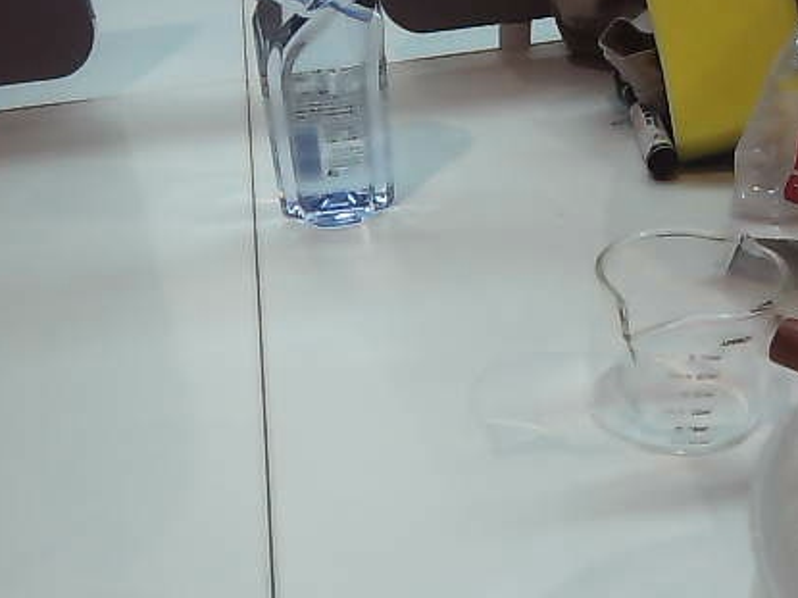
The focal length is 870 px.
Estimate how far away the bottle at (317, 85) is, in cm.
42.4
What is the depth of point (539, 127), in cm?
53.3
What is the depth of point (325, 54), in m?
0.40
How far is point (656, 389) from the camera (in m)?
0.31
